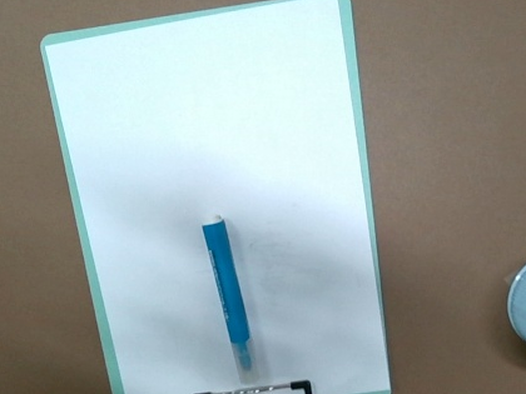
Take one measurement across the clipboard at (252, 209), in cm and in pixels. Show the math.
Physical size ≈ 22.1 cm
Opposite edges: (79, 231), (370, 195)
Size in pixels = √((370 - 79)² + (231 - 195)²) = 293 px
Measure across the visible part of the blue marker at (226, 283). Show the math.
Physical size ≈ 12.0 cm
Opposite edges: (212, 220), (247, 370)
Size in pixels = √((247 - 212)² + (370 - 220)²) = 154 px
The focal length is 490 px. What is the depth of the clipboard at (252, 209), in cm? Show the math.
Distance from the camera = focal length · physical size / size in pixels = 490 · 22.1 / 293 = 37.0 cm
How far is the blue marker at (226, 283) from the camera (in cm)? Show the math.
Distance from the camera = focal length · physical size / size in pixels = 490 · 12.0 / 154 = 38.2 cm
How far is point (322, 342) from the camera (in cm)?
37.8
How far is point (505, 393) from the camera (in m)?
0.385
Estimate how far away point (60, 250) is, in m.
0.372
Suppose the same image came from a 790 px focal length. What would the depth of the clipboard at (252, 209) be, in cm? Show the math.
Distance from the camera = focal length · physical size / size in pixels = 790 · 22.1 / 293 = 59.6 cm
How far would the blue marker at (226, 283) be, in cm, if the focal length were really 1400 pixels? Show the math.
Distance from the camera = focal length · physical size / size in pixels = 1400 · 12.0 / 154 = 109.1 cm
